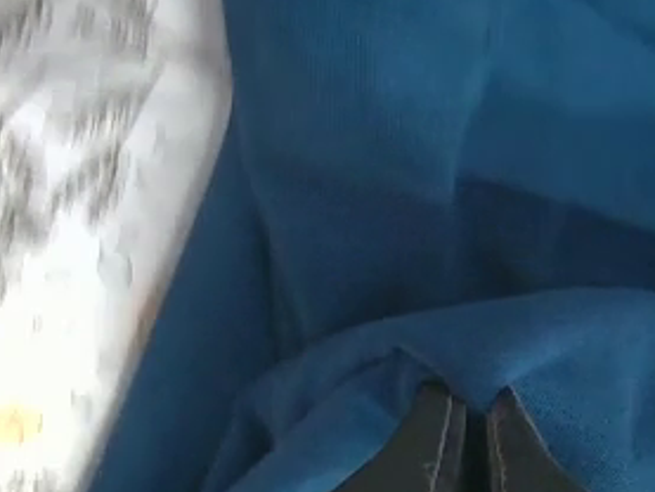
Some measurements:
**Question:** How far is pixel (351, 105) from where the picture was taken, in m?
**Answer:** 0.171

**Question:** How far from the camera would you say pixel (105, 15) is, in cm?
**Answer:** 17.0

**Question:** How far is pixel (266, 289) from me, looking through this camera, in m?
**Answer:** 0.202

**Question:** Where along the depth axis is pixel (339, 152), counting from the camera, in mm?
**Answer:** 176

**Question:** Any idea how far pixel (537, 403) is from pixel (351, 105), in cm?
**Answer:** 6.4

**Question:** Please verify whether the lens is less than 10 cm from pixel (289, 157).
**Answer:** No.

